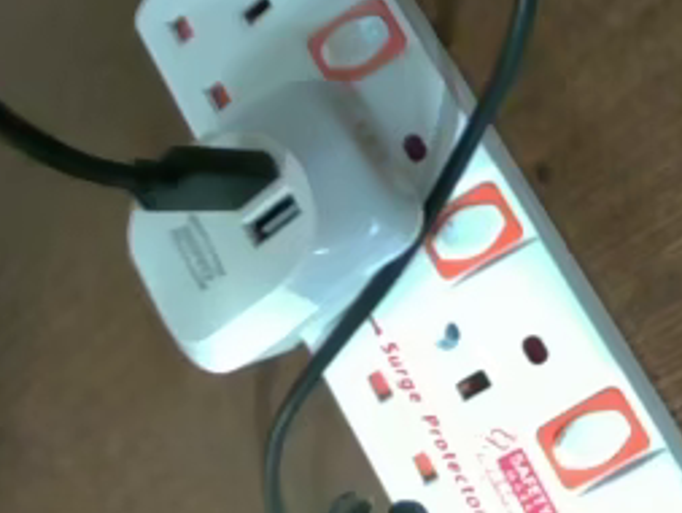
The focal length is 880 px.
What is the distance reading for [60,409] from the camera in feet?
1.006

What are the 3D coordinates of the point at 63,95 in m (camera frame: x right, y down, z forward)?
(-0.093, -0.054, 0.297)

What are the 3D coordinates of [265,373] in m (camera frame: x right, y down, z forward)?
(-0.022, 0.035, 0.264)

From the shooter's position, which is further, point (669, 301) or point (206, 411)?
point (206, 411)

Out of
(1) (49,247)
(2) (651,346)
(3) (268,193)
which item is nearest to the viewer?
(3) (268,193)

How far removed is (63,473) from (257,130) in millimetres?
175

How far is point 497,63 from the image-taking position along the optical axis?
8.18 inches

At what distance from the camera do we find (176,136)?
0.274 meters

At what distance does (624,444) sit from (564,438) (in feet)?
0.042

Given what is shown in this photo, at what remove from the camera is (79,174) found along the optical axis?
15.4 centimetres

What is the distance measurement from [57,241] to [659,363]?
7.82 inches

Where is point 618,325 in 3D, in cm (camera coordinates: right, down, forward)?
(6.8, 1.7, 21.1)

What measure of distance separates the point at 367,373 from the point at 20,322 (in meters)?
0.154

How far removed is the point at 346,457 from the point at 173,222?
0.301 ft

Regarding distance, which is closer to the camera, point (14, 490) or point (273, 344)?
point (273, 344)

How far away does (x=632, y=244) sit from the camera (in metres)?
0.208

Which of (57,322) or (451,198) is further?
(57,322)

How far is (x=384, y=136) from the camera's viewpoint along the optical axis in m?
0.208

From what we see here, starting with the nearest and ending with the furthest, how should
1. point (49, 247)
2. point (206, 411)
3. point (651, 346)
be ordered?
point (651, 346) < point (206, 411) < point (49, 247)

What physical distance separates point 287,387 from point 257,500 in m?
0.037

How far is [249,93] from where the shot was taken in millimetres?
226

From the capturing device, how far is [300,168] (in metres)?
0.181

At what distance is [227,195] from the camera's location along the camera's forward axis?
0.588ft
